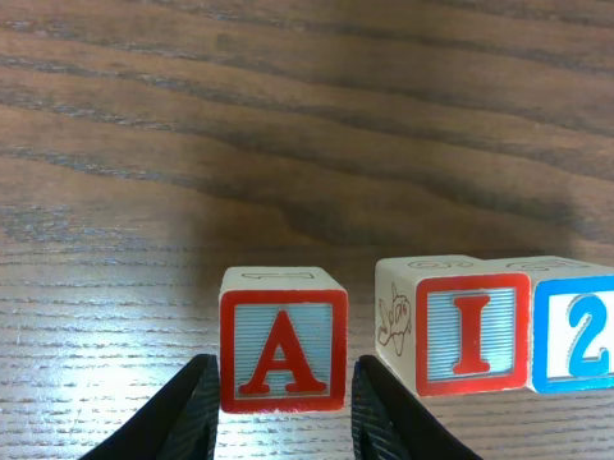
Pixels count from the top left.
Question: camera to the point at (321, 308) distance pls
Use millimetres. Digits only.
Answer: 93

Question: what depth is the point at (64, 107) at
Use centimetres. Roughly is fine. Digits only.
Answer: 11

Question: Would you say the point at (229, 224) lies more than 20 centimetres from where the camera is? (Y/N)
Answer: N.

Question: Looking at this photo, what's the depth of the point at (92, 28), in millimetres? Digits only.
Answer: 110

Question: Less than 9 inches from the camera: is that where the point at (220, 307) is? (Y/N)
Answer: Y.

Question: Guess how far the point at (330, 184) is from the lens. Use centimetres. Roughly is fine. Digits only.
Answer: 12

